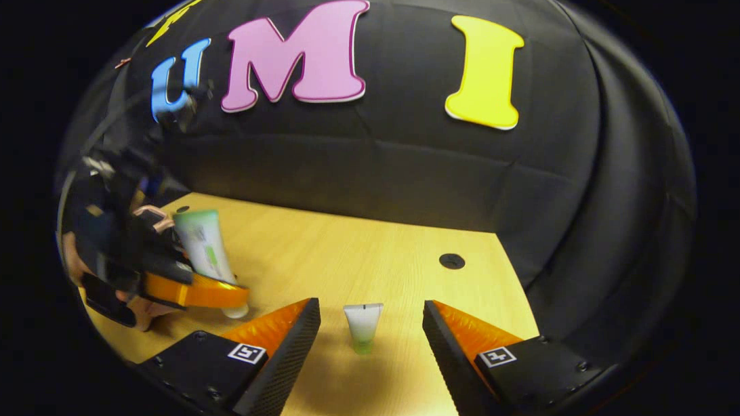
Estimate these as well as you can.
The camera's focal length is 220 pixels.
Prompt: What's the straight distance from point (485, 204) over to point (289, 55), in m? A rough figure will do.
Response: ~0.60 meters

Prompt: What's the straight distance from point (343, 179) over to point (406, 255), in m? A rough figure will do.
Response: ~0.24 meters

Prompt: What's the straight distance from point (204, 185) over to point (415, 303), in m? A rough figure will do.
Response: ~0.74 meters

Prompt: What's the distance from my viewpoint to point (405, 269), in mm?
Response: ~390 millimeters

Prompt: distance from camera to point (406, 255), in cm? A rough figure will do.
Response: ~44 centimeters

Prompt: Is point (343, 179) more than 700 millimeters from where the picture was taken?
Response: No

